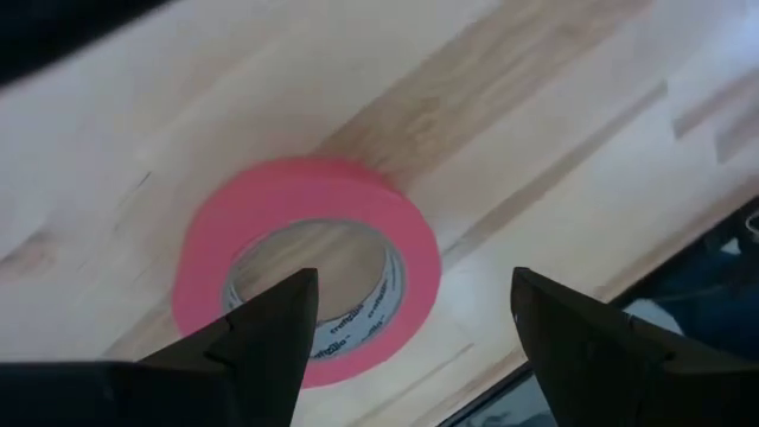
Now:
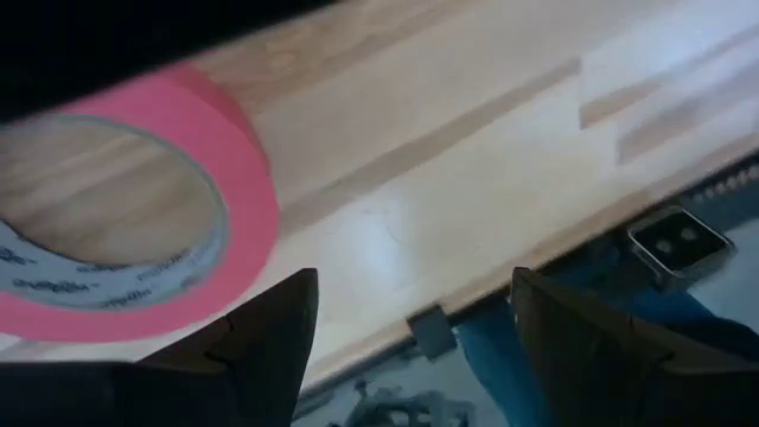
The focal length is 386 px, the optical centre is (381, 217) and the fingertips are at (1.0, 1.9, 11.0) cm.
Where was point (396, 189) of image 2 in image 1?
[503, 237]
